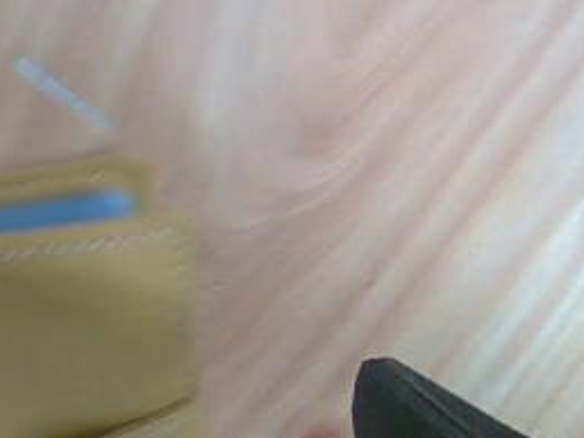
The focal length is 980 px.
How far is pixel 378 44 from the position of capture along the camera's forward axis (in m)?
0.204

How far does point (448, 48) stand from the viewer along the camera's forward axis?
8.33 inches

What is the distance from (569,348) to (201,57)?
123mm

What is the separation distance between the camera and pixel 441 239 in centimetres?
22.7

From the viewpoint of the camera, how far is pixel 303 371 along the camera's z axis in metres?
0.224

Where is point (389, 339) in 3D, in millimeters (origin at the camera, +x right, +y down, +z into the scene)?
(21, 28, 231)

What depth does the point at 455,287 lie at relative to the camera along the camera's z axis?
0.233 m

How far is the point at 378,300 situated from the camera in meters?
0.226

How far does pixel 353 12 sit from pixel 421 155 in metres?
0.036

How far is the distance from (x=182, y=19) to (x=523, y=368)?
0.124 meters

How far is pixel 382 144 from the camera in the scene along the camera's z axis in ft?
0.698

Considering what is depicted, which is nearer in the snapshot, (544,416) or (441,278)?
(441,278)

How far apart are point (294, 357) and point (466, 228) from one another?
0.157 ft

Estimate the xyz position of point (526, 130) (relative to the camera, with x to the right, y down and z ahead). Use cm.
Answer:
(4.9, -1.9, 22.6)

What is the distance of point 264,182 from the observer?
0.671 feet

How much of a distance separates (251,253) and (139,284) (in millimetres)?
43

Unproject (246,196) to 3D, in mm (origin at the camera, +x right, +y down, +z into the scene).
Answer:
(-10, -5, 204)

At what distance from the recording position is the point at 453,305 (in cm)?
23.5

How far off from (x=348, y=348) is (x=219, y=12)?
0.272 ft
